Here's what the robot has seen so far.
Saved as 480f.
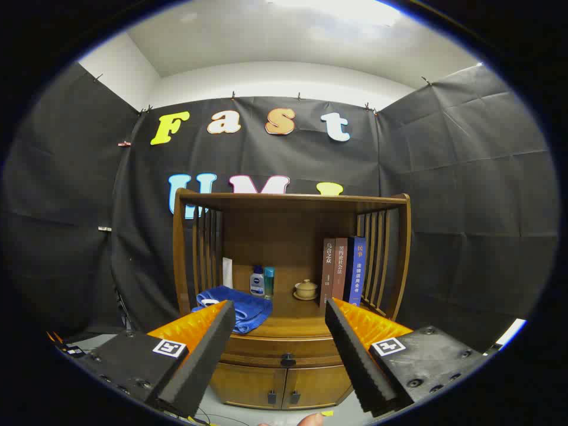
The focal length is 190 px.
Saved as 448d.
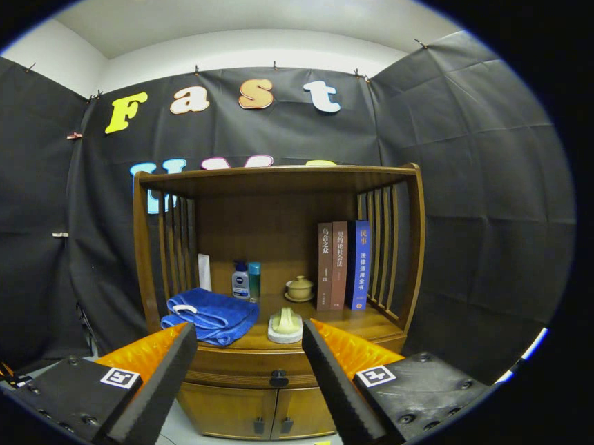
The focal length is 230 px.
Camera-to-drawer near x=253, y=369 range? By my estimate, the drawer near x=253, y=369 is 351 mm from the camera.
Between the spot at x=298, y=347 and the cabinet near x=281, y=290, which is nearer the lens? Between the spot at x=298, y=347 and the cabinet near x=281, y=290, the nearer to the camera turns out to be the spot at x=298, y=347.
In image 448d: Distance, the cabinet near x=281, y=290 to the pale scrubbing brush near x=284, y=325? In the real scene, the cabinet near x=281, y=290 and the pale scrubbing brush near x=284, y=325 are separated by 311 mm, point to point.
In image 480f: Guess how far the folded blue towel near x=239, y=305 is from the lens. The range from the camera to the folded blue towel near x=239, y=305 is 439 mm.
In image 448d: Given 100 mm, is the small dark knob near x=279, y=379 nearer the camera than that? no
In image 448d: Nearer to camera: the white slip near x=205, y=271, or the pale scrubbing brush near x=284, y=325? Of the white slip near x=205, y=271 and the pale scrubbing brush near x=284, y=325, the lower depth value goes to the pale scrubbing brush.
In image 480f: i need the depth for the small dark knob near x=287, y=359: Looking through the camera, the small dark knob near x=287, y=359 is about 340 mm away.
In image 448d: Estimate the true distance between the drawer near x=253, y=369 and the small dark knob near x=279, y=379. The Euclidean distance from the drawer near x=253, y=369 to the small dark knob near x=279, y=379 measures 59 mm.
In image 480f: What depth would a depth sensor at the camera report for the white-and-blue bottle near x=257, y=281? The photo places the white-and-blue bottle near x=257, y=281 at a depth of 654 mm.
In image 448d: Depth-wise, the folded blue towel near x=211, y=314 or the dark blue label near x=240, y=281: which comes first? Measured from the camera, the closer of the folded blue towel near x=211, y=314 and the dark blue label near x=240, y=281 is the folded blue towel.
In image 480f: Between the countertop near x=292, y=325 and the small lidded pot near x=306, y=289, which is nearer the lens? Of the small lidded pot near x=306, y=289 and the countertop near x=292, y=325, the camera is closer to the countertop.
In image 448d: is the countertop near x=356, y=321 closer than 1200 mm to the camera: yes
